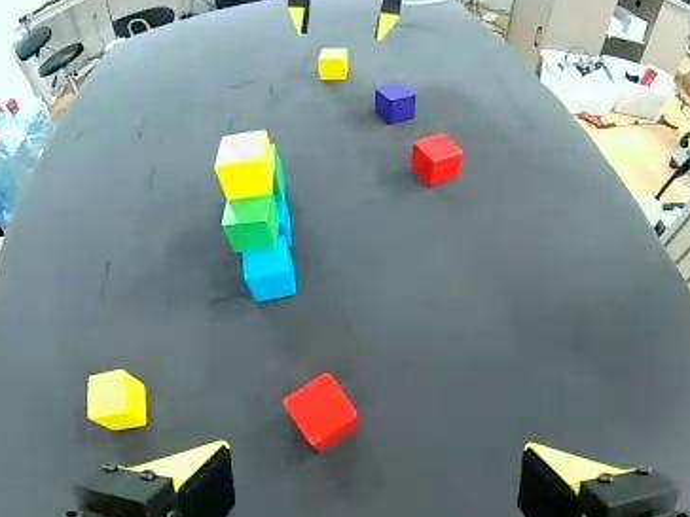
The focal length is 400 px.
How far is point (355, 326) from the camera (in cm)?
26.2
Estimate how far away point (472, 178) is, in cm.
33.2
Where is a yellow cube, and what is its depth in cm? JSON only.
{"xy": [114, 391], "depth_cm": 20.5}
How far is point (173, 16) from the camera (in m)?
1.200
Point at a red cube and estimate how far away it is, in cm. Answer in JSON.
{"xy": [321, 408], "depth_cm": 20.5}
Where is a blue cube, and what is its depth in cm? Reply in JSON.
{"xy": [270, 275], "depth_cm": 24.8}
